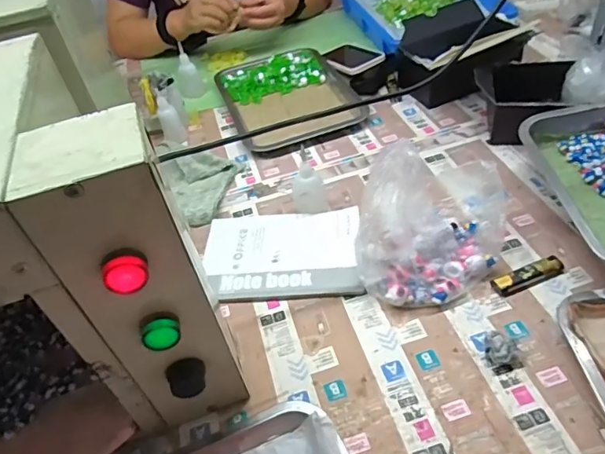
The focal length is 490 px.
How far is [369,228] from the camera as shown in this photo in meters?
0.532

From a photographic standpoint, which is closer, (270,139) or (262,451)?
(262,451)

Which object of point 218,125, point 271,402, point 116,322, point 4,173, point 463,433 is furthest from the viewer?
point 218,125

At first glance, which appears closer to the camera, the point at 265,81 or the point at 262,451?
the point at 262,451

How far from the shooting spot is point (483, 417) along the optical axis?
0.427 m

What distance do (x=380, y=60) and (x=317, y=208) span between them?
1.191 ft

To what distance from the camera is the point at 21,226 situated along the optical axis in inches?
11.17

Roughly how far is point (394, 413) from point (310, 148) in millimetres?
434

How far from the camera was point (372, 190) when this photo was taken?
534mm

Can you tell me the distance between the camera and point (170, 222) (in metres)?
0.315

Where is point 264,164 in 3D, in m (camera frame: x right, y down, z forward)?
(-0.057, -0.094, 0.741)

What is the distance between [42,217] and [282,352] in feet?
0.939

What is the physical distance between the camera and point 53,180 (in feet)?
0.919

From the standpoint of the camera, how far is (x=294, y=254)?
58.9 centimetres

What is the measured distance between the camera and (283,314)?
1.757 feet

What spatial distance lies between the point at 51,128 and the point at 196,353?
205 millimetres

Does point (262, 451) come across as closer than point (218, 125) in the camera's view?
Yes

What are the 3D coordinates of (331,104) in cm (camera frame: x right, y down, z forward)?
(5.0, -20.8, 83.6)

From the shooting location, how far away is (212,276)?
0.576 m

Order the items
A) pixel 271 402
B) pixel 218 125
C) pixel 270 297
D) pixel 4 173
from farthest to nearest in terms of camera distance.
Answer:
pixel 218 125 → pixel 270 297 → pixel 271 402 → pixel 4 173

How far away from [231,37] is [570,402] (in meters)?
0.947

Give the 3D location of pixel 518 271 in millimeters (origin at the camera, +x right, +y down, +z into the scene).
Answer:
(232, 48, 522)

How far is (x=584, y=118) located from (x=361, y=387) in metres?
0.470
